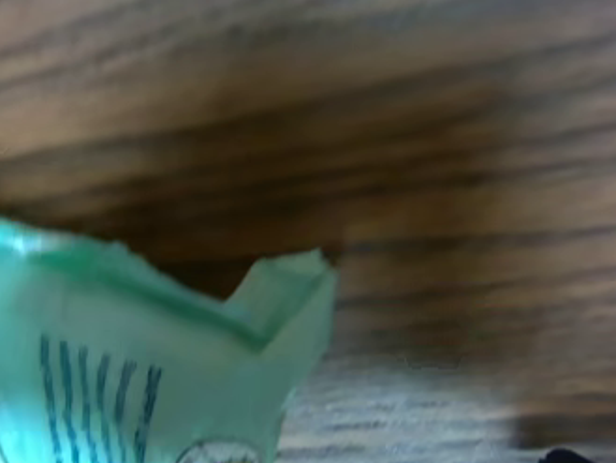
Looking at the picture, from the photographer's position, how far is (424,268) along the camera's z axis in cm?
10.1

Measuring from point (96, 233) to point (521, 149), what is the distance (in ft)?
0.230

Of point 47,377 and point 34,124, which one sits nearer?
point 47,377

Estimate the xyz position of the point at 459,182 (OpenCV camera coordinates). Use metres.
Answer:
(0.023, -0.007, 0.097)

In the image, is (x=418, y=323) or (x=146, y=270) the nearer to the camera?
(x=146, y=270)

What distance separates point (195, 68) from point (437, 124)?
0.038 metres

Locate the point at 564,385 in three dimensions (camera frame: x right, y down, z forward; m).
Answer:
(0.042, 0.026, 0.104)

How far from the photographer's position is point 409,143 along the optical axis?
3.79 inches

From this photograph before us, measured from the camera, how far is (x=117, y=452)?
79mm

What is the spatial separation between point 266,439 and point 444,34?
0.207 feet

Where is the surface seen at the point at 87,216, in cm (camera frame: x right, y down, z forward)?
(-3.8, -0.3, 10.2)

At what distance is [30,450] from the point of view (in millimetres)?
83

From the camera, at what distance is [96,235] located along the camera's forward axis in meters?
0.103

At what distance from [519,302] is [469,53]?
0.040 metres

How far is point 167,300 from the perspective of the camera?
7.6cm

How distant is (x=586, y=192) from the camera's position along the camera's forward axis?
96 millimetres

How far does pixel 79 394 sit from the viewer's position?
0.253 ft

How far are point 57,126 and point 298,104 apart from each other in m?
0.041

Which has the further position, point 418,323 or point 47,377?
point 418,323

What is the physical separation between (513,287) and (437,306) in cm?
1.2

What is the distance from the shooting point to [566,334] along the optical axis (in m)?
0.102
